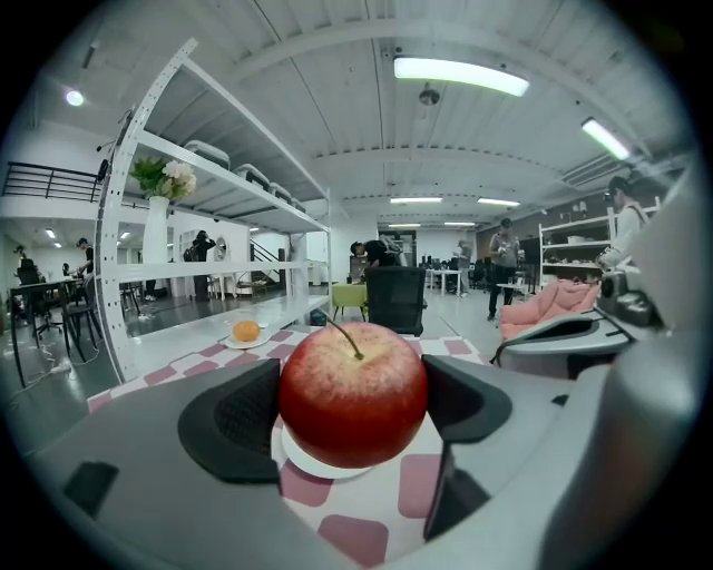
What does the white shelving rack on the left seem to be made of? Painted metal
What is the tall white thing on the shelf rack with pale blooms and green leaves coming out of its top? It is a white vase holding flowers.
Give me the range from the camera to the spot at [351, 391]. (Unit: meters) 0.07 m
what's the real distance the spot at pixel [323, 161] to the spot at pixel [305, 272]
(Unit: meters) 1.94 m
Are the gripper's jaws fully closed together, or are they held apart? The gripper is partly open, with its jaws held apart around an apple.
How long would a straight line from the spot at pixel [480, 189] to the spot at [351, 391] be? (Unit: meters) 5.38 m
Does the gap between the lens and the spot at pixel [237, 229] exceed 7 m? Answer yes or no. no
